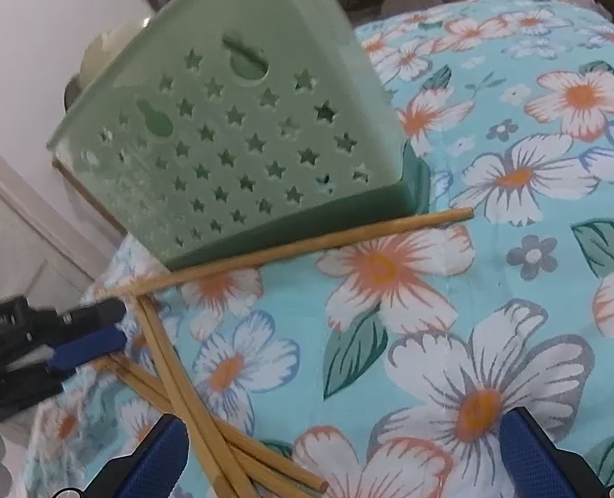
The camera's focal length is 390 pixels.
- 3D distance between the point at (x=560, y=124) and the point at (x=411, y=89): 126mm
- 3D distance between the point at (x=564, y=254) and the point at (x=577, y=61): 160mm
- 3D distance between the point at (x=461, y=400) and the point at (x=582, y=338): 43mm
